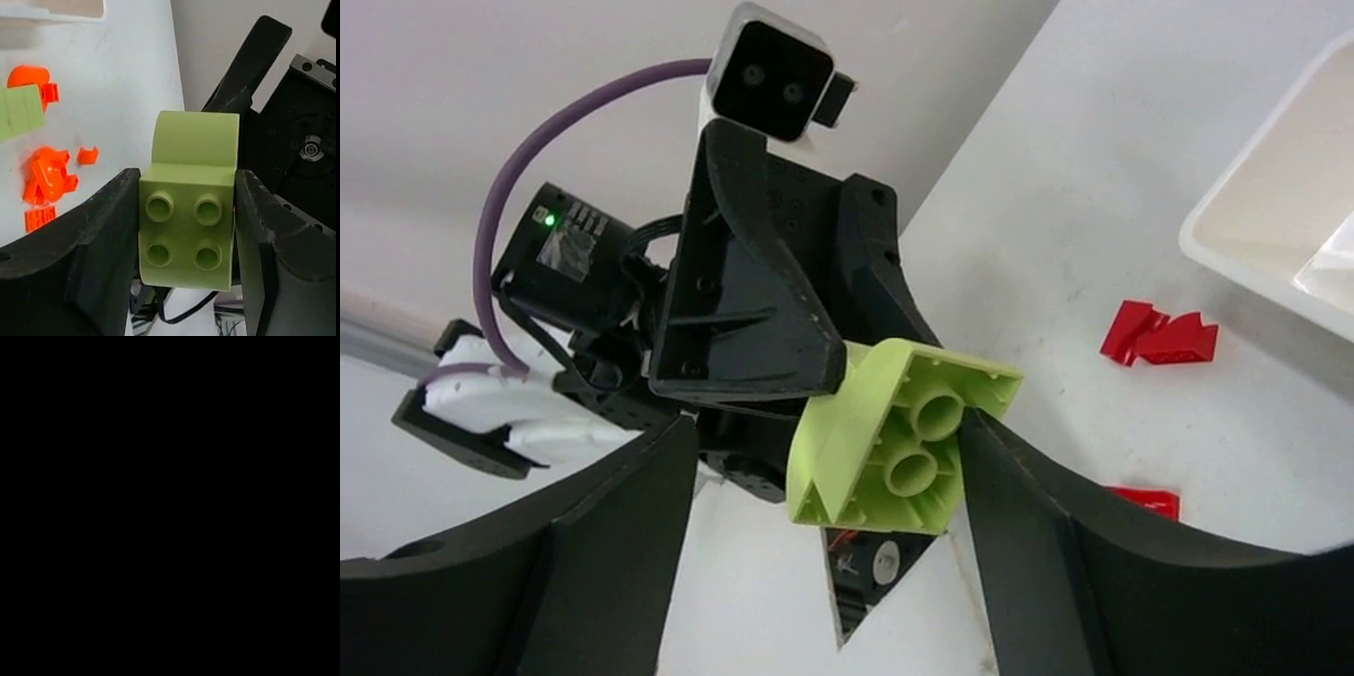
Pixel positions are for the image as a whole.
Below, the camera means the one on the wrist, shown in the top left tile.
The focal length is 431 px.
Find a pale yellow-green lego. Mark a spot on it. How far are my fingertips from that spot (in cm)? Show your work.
Where the fingertips would meet: at (194, 177), depth ~ 14.9 cm
Pale yellow-green lego: at (189, 216), depth ~ 14.6 cm
Ahead = object depth - fingertip depth = 14.6 - 14.9 = -0.3 cm
Right of the fingertips ~ -0.1 cm
Down from the fingertips ~ 1.3 cm
Total distance = sqrt(ahead**2 + right**2 + down**2) = sqrt((-0.3)**2 + (-0.1)**2 + 1.3**2) = 1.3 cm
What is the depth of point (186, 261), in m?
0.150
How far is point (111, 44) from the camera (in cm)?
51.2
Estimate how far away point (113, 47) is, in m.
0.514
